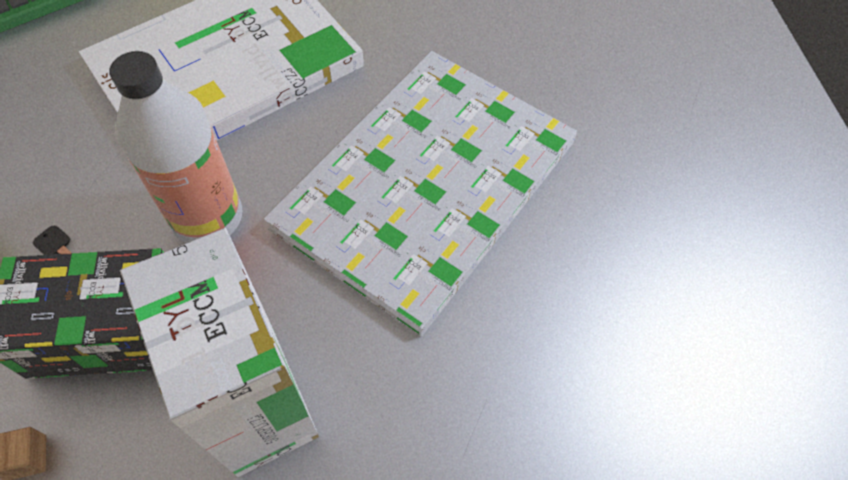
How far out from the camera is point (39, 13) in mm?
700

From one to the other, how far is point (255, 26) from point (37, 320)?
35.0 cm

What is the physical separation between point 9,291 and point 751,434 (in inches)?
21.69

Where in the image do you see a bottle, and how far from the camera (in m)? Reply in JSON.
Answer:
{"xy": [173, 150], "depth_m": 0.470}

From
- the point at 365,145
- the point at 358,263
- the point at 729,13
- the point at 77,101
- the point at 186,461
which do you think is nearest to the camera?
the point at 186,461

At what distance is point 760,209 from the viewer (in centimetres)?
60.7

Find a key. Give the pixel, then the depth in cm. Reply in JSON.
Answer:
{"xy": [52, 241], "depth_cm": 57.4}

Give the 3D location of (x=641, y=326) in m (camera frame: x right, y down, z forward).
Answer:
(0.176, 0.070, 0.550)

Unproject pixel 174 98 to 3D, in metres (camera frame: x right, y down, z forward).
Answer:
(-0.169, -0.096, 0.462)

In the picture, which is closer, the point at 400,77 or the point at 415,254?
the point at 415,254

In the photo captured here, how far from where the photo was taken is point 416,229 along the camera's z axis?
22.42 inches

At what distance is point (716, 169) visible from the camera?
2.059ft

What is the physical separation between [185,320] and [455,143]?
0.32 m

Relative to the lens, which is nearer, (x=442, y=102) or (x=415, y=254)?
(x=415, y=254)

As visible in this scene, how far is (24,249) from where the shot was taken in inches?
22.57

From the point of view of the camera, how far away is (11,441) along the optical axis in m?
0.47

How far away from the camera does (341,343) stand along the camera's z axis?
21.19 inches

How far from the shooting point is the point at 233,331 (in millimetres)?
370

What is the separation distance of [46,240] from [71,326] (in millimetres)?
139
